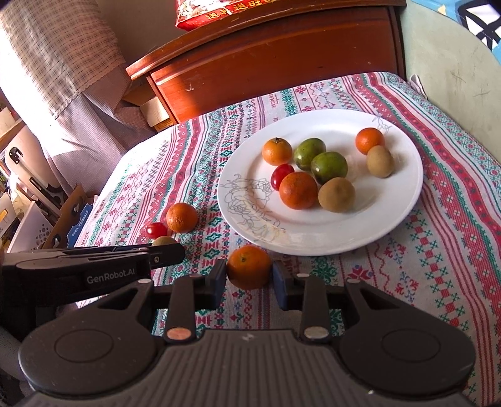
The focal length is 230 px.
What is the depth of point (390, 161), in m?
0.16
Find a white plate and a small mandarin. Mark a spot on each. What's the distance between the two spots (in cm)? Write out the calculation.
White plate: at (407, 194), depth ≈ 14.9 cm
Small mandarin: at (248, 266), depth ≈ 13.3 cm
Gap in the image plane ≈ 13.1 cm
Depth gap = 14.9 − 13.3 = 1.6 cm
Total distance = √(gap in the image plane² + depth gap²) = √(13.1² + 1.6²) = 13.2 cm
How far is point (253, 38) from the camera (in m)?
0.29
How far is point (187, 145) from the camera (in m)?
0.36
